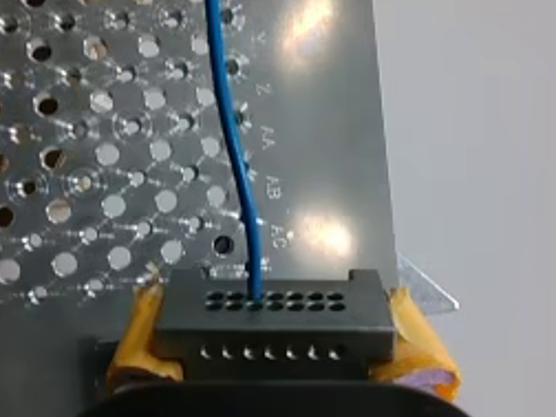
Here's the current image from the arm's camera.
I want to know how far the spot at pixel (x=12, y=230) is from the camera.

24.2 cm

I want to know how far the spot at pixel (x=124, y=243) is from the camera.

25.1 cm

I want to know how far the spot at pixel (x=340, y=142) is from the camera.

27.1 cm

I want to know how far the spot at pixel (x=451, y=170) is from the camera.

29.9 cm

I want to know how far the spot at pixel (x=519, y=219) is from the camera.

30.9 cm

